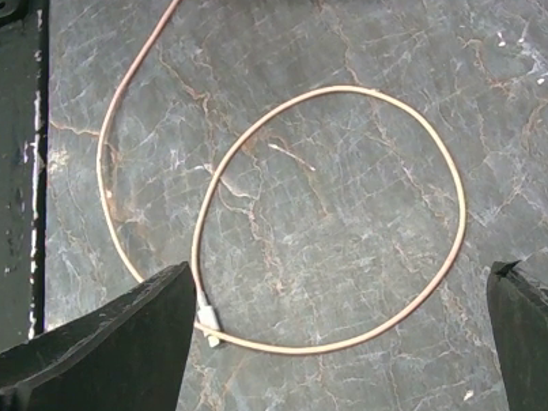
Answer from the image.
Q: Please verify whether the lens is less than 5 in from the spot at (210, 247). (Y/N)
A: N
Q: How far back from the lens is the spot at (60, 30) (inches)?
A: 16.9 in
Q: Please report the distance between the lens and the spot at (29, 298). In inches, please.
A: 14.2 in
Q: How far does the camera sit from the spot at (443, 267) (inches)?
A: 11.1 in
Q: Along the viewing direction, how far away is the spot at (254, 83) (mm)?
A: 357 mm
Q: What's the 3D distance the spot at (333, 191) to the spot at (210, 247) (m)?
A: 0.075 m
